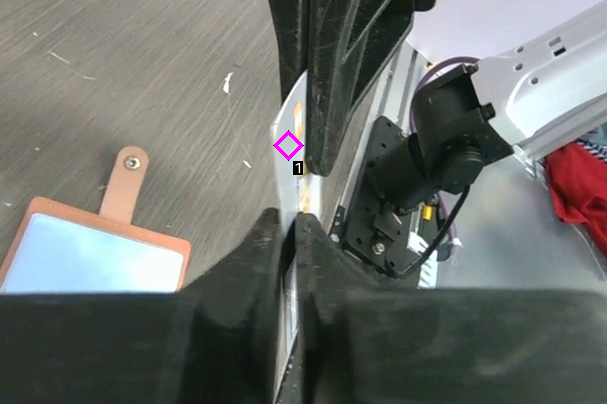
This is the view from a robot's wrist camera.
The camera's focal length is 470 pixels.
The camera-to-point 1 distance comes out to 12.9 cm.
